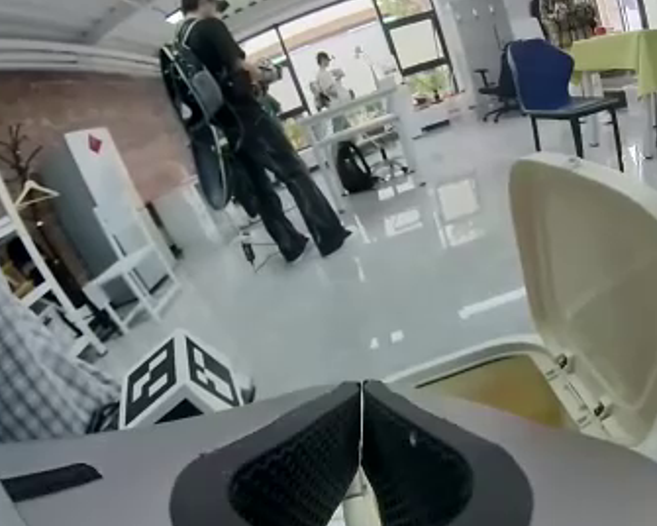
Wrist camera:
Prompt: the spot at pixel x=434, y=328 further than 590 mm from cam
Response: yep

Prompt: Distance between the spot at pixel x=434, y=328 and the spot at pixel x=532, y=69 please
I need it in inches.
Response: 60.9 in

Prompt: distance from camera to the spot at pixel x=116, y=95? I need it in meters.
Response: 3.179 m

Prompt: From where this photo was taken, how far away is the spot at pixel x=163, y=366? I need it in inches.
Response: 7.5 in

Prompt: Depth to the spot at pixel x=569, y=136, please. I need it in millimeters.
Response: 1930 mm

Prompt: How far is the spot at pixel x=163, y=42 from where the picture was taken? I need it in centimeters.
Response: 359.8 cm

